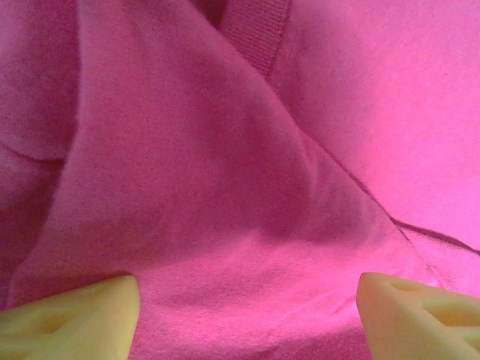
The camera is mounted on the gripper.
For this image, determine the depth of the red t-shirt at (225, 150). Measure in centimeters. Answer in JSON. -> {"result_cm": 9.6}
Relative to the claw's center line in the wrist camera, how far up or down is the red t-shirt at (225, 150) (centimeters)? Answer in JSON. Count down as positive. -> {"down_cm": -3.9}
